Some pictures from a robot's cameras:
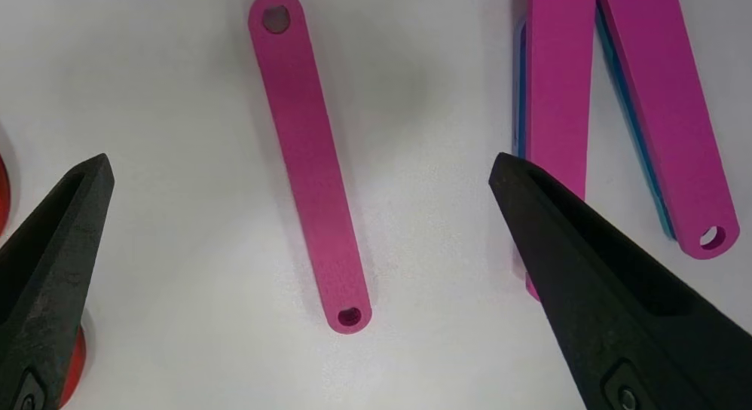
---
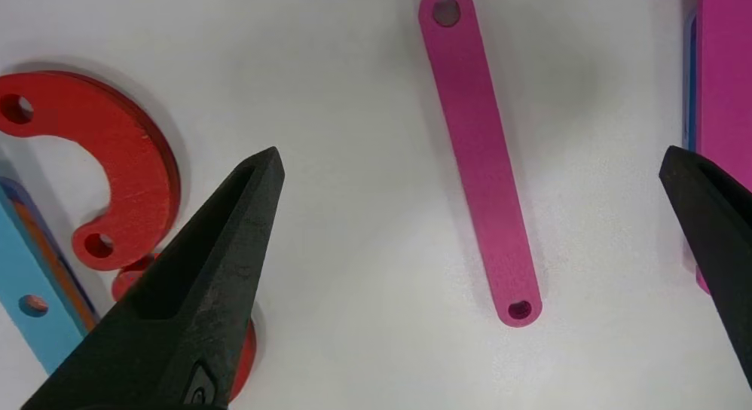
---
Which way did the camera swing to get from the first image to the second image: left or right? left
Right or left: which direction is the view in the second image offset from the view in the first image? left
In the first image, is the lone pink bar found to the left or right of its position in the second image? left
